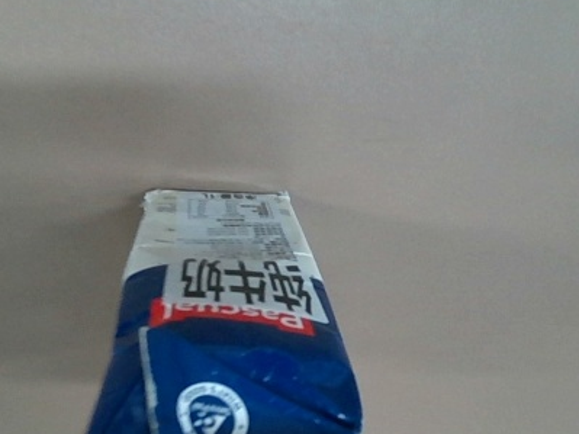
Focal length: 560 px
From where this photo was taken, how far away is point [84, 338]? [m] I'd estimate 0.310 metres.
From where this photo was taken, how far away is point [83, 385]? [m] I'd estimate 0.319 metres.
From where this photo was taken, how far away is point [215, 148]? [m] I'd estimate 0.291 metres.
